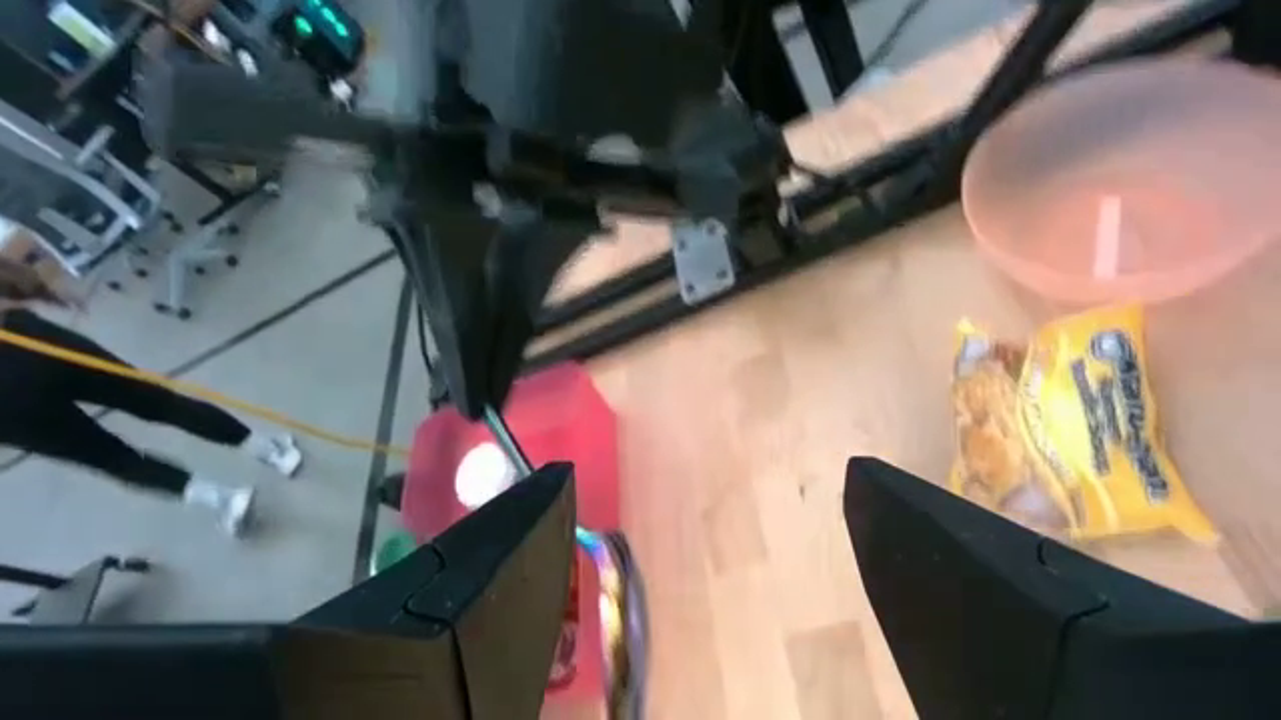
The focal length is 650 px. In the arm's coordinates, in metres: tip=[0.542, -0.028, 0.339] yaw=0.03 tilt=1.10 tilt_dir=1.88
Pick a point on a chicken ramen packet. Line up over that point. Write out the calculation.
Chicken ramen packet: at (1065, 463)
Spot straight below the gripper: below the picture
Offset right in the picture ≈ 0.090 m
Offset up in the picture ≈ 0.118 m
Picture right, in the arm's axes = (cos(yaw), sin(yaw)) = (cos(0.03), sin(0.03)) = (1.000, 0.030)
Picture up, in the arm's axes = (-sin(yaw), cos(yaw)) = (-0.030, 1.000)
Move = offset right × picture right + offset up × picture up = 0.090 × (1.000, 0.030) + 0.118 × (-0.030, 1.000) = (0.086, 0.121) m
Target = tip + move = (0.542, -0.028) + (0.086, 0.121) = (0.628, 0.093) m
Distance to move = √(0.086² + 0.121²) = 0.148 m
Already lined up (within 0.02 m)? 0.148 ≥ 0.02, so no
